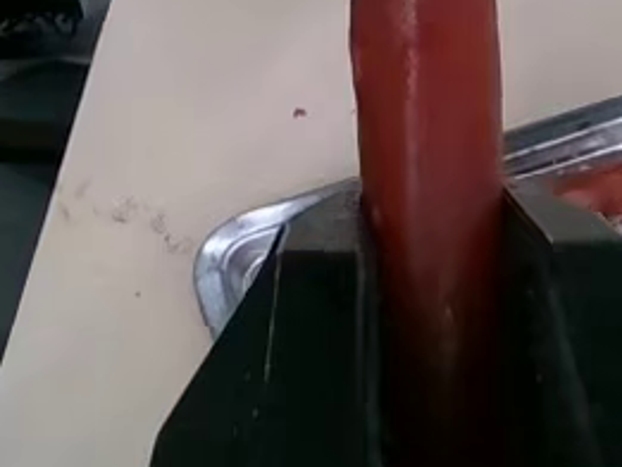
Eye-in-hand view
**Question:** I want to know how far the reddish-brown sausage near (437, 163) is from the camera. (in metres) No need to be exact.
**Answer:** 0.08 m, roughly.

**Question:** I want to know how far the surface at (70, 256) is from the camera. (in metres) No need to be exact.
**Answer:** 0.25 m, roughly.

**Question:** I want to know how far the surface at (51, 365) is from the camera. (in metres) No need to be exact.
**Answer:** 0.23 m, roughly.

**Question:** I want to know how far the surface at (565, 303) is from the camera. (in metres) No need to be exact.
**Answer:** 0.07 m, roughly.

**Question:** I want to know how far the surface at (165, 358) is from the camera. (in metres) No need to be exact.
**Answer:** 0.23 m, roughly.

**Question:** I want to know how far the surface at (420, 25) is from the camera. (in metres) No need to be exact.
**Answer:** 0.08 m, roughly.

